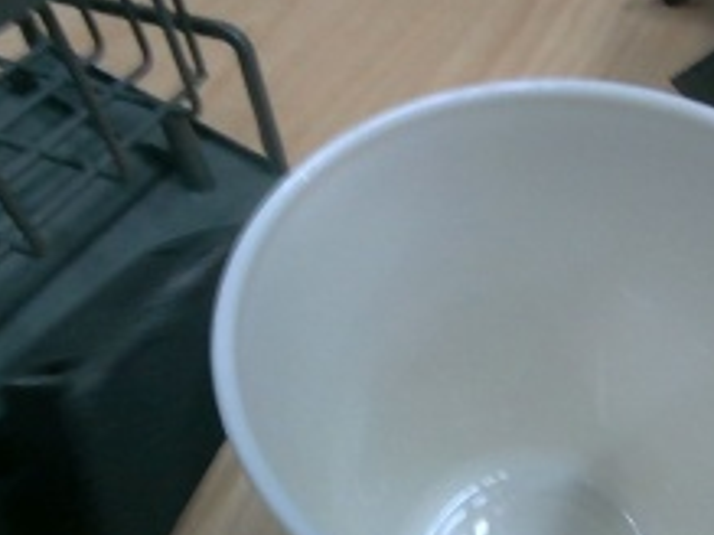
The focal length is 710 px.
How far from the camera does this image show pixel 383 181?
10.0 cm

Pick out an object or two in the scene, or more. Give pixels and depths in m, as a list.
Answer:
- cup [568, 344]: 0.120 m

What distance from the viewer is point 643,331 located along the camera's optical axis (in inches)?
4.37

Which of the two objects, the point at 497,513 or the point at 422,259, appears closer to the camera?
the point at 422,259

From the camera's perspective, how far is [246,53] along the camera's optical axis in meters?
0.20

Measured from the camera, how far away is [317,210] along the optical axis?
0.10 m

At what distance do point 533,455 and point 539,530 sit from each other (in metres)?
0.01

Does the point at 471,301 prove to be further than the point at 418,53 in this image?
No

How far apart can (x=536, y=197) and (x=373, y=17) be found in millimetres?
228

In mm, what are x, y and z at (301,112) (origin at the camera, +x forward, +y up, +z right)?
(270, 58, -20)

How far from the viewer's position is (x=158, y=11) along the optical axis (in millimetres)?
199

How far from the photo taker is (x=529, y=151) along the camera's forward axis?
0.10 m

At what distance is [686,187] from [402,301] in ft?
0.15

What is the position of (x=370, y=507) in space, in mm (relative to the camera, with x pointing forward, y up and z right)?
(120, -40, 3)

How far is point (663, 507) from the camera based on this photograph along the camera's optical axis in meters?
0.12

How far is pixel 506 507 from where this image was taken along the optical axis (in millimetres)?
135

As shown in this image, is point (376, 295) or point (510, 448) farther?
point (510, 448)
